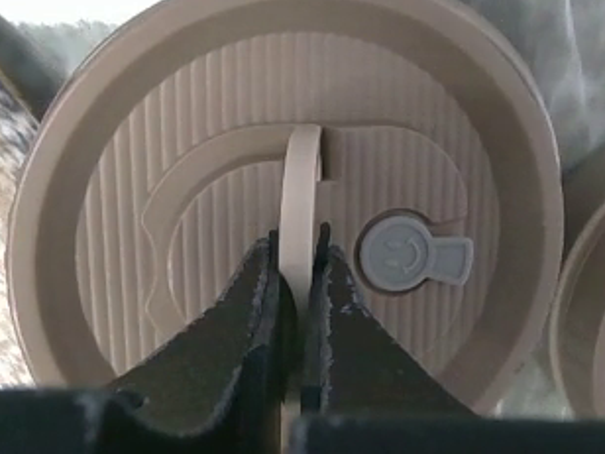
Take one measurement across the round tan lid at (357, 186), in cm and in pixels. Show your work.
Physical size: about 10.6 cm
Edge pixels: (25, 167), (560, 199)
Size in the image = sqrt((560 - 25)^2 + (199 - 167)^2) = 536 px
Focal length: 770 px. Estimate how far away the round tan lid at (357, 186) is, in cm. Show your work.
Depth = focal length * physical size / size in the image = 770 * 10.6 / 536 = 15.2 cm
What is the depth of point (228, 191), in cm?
15.1
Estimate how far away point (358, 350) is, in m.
0.091
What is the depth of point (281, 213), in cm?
13.9
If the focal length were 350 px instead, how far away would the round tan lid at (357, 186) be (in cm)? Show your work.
Depth = focal length * physical size / size in the image = 350 * 10.6 / 536 = 6.9 cm
